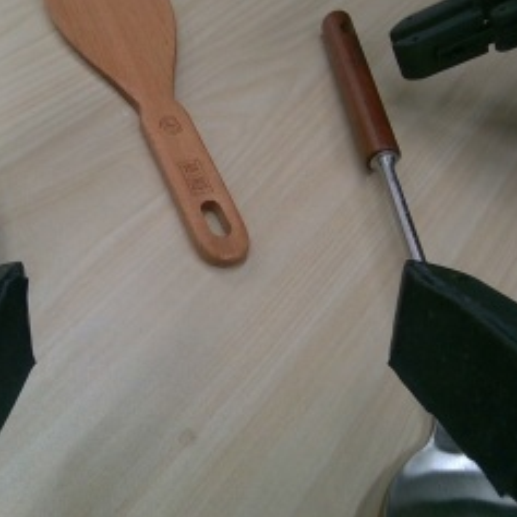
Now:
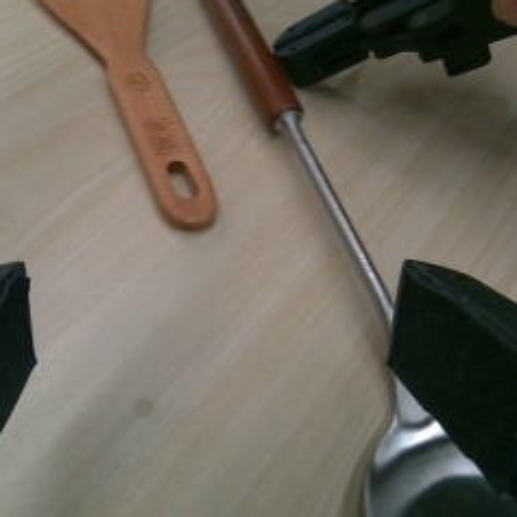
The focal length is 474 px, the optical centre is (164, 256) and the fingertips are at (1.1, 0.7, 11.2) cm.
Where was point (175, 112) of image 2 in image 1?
[206, 153]
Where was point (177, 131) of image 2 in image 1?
[209, 172]
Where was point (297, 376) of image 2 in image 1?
[331, 405]
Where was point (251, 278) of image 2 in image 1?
[284, 311]
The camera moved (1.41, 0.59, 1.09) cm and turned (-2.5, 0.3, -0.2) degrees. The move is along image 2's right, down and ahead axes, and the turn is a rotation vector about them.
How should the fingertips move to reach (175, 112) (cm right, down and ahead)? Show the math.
Same point in image 1: (206, 153)
Lens distortion: small
Without the rotation = (206, 153) rotated by (2.5, -0.3, 0.2) degrees = (204, 131)
Shift in x = 204 − 175 = 29 px
Pixels from centre = 204 − 164 = 40 px
Depth = (focal length × move right − pixels from centre × move ahead) ÷ shift = (474 × 1.41 − 40 × 1.09) ÷ 29 = (668.34 − 43.6) ÷ 29 = 624.74 ÷ 29 = 21.5 cm
Right of the camera = (x − centre x) × depth ÷ focal length = (175 − 164) × 21.5 ÷ 474 = 0.5 cm
Down from the camera = (y − centre y) × depth ÷ focal length = (112 − 256) × 21.5 ÷ 474 = -6.5 cm
From the fingertips = (right, down, depth) − fingertips = (0.5, -6.5, 21.5) − (1.1, 0.7, 11.2) = (-0.6, -7.2, 10.3) cm
Between the fingers? no
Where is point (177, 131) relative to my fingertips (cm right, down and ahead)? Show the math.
Same point in image 1: (209, 172)
Lens distortion: small
Without the rotation = (209, 172) rotated by (2.5, -0.3, 0.2) degrees = (207, 151)
Shift in x = 207 − 177 = 30 px
Pixels from centre = 207 − 164 = 43 px
Depth = (focal length × move right − pixels from centre × move ahead) ÷ shift = (474 × 1.41 − 43 × 1.09) ÷ 30 = (668.34 − 46.87) ÷ 30 = 621.47 ÷ 30 = 20.7 cm
Right of the camera = (x − centre x) × depth ÷ focal length = (177 − 164) × 20.7 ÷ 474 = 0.6 cm
Down from the camera = (y − centre y) × depth ÷ focal length = (131 − 256) × 20.7 ÷ 474 = -5.5 cm
From the fingertips = (right, down, depth) − fingertips = (0.6, -5.5, 20.7) − (1.1, 0.7, 11.2) = (-0.5, -6.2, 9.5) cm
Between the fingers? no
